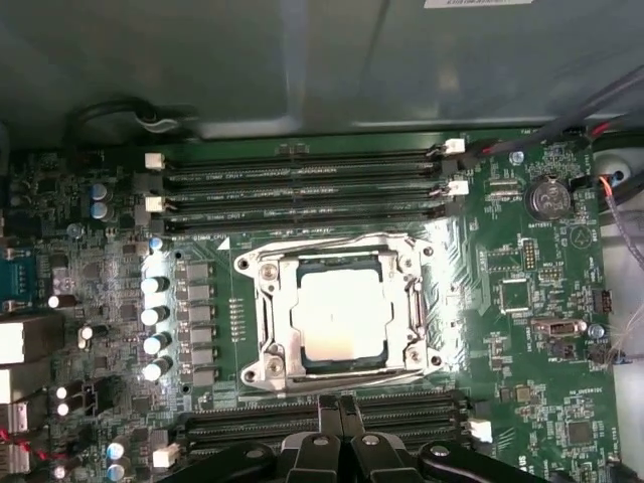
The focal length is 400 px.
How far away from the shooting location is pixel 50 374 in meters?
0.191

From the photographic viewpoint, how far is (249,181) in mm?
199

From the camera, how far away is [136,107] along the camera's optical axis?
16.3 cm

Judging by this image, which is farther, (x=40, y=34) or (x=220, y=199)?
(x=220, y=199)

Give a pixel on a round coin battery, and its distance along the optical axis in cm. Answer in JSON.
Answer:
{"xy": [550, 196], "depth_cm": 20.5}

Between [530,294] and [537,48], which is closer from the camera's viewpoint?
[537,48]

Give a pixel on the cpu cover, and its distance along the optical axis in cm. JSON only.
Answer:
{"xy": [418, 303], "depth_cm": 19.8}

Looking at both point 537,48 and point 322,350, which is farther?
point 322,350

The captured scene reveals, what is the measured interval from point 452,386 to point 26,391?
200mm

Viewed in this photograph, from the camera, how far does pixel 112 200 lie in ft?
0.649

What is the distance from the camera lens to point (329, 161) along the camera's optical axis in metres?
0.202

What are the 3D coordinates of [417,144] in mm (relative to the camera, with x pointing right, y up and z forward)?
(49, 53, 206)

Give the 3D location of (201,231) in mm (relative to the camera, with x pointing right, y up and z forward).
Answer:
(-60, 7, 198)

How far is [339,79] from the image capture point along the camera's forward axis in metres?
0.151

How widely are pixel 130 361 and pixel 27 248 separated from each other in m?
0.075

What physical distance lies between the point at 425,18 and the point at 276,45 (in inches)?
1.82

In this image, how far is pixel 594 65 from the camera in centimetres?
14.9

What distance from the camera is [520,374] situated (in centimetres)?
20.5
